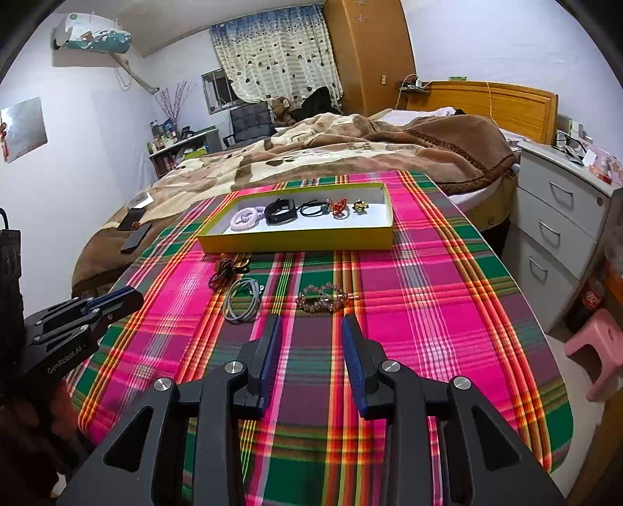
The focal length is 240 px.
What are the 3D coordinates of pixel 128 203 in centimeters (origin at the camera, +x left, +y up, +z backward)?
(80.3, 25.4, -81.7)

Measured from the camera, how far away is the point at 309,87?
2213 mm

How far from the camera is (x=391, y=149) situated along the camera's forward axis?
36.06 inches

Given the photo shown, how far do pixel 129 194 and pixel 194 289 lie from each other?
7.092 ft

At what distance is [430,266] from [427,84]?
75.74 inches

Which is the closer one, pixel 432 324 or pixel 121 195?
pixel 432 324

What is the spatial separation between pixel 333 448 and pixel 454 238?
28.2 cm

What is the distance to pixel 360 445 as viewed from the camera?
0.12 m

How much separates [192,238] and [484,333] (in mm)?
464

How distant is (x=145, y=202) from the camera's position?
833 millimetres

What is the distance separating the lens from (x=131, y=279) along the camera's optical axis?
0.34 meters

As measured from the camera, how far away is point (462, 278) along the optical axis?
0.729ft

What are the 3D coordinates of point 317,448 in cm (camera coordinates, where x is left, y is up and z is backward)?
(-0.5, -12.5, -12.5)

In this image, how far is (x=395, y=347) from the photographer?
7.08 inches

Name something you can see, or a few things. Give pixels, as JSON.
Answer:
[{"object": "gold-brown bracelet", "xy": [321, 299]}]

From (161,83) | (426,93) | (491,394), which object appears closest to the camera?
(491,394)

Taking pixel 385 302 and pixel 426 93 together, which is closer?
pixel 385 302

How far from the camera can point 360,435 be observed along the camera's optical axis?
5.01 inches
